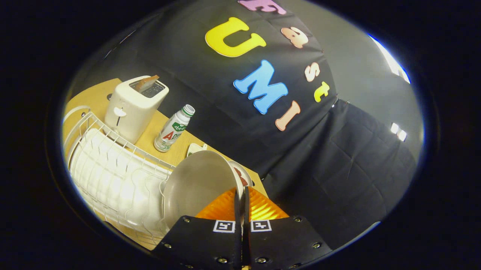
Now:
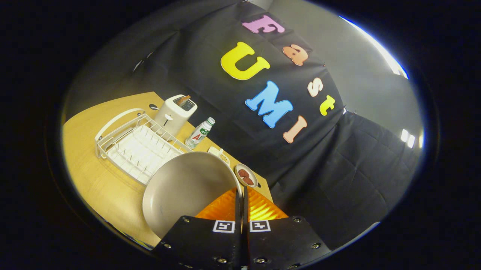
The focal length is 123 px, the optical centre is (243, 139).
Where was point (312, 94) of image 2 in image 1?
[309, 79]
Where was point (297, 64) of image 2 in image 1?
[297, 46]
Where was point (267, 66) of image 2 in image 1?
[263, 43]
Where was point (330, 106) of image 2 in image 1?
[325, 93]
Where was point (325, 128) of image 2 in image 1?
[317, 115]
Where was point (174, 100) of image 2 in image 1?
[132, 84]
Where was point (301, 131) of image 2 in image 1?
[294, 117]
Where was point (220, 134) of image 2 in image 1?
[202, 124]
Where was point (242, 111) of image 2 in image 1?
[229, 95]
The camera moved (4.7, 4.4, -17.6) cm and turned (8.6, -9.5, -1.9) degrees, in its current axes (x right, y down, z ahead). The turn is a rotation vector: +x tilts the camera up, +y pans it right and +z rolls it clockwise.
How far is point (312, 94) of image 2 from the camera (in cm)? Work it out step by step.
Same point in image 1: (309, 79)
Lens distortion: too large to triangulate
Depth by eye ≈ 95.5 cm
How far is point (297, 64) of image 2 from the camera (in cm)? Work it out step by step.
Same point in image 1: (297, 46)
Lens distortion: too large to triangulate
Depth by eye ≈ 79.7 cm
